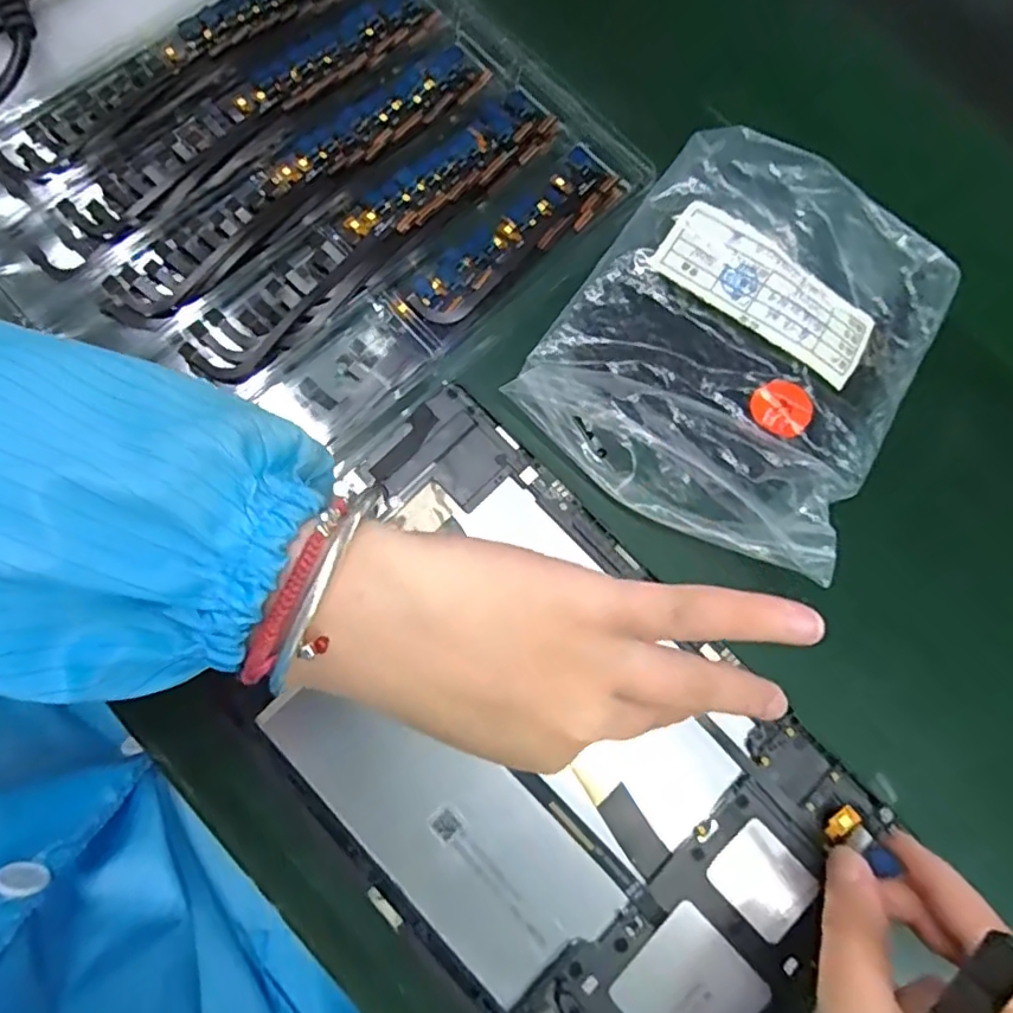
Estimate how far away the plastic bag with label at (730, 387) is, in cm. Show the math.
Edges: (864, 191), (628, 509)
True size ≈ 16.7 cm
Size in the image = √((864 - 628)² + (509 - 191)²) = 396 px
Focal length ≈ 680 px
Depth = focal length × true size / size in the image = 680 × 16.7 / 396 = 28.7 cm
